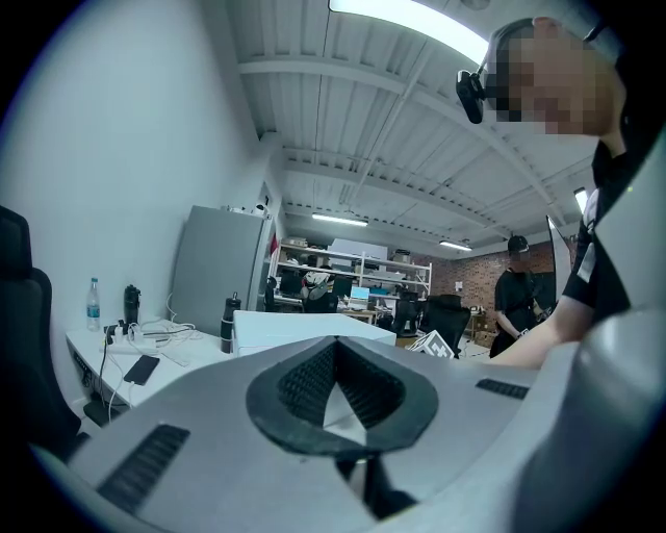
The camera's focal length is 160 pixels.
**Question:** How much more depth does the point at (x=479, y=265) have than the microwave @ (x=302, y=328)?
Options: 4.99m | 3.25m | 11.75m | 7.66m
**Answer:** 3.25m

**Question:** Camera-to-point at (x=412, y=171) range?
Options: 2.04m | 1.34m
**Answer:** 2.04m

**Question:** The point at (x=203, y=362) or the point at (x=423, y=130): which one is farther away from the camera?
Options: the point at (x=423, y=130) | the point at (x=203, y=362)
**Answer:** the point at (x=423, y=130)

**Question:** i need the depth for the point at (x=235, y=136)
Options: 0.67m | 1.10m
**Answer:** 1.10m

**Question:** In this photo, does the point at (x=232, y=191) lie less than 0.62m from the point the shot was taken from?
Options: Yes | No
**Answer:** No

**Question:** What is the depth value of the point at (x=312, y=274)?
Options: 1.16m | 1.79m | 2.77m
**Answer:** 1.79m

